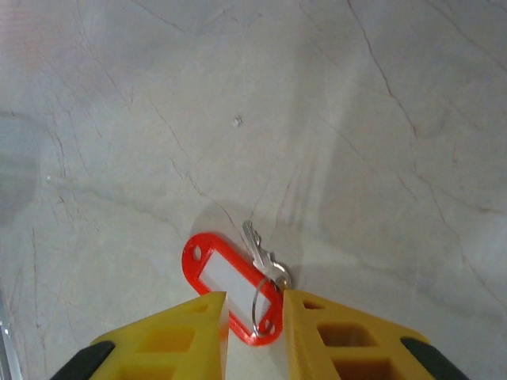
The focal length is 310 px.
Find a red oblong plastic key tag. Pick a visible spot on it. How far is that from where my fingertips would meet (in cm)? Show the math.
Where the fingertips would meet: at (254, 308), depth ≈ 9.3 cm
Red oblong plastic key tag: at (214, 267), depth ≈ 11.8 cm
Forward = object depth − fingertip depth = 11.8 − 9.3 = 2.5 cm
Right of the fingertips ≈ -1.5 cm
Down from the fingertips ≈ -0.6 cm
Total distance = √(forward² + right² + down²) = √(2.5² + (-1.5)² + (-0.6)²) = 3.0 cm
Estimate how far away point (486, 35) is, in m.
0.088
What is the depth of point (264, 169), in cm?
11.4
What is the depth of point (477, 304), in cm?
8.1
